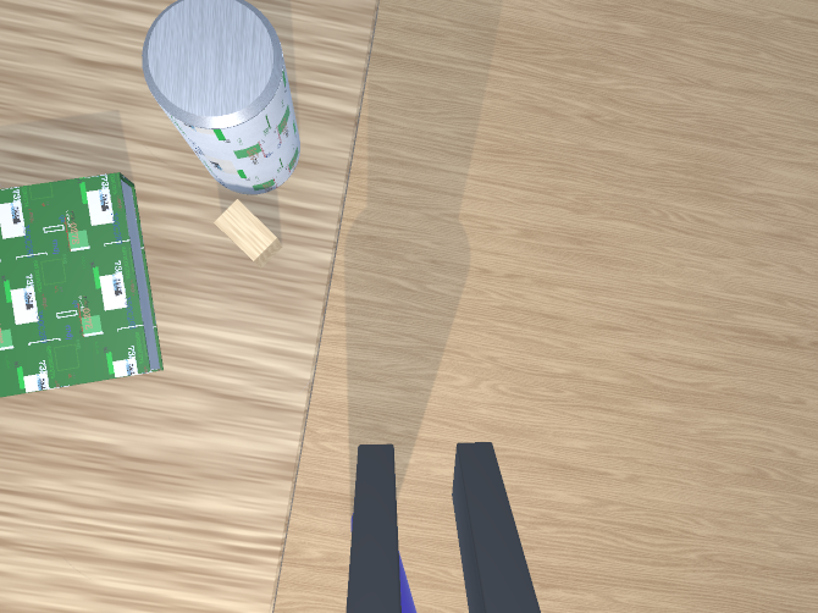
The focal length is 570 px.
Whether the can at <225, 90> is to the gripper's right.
no

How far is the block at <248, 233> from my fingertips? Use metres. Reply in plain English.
From the end effector fingertips to the block at <248, 233> it is 0.290 metres.

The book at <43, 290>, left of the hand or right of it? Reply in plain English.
In the photo, the book at <43, 290> is found to the left of the gripper.

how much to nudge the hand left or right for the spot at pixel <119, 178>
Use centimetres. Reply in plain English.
Taken left-right from the claw, the spot at pixel <119, 178> is located 16.6 centimetres left.

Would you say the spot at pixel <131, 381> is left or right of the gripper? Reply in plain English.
With respect to the fingers, the spot at pixel <131, 381> is located on the left.

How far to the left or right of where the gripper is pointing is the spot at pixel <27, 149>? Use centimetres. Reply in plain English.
Laterally, the spot at pixel <27, 149> lies away from the gripper tips by 23.7 centimetres left.

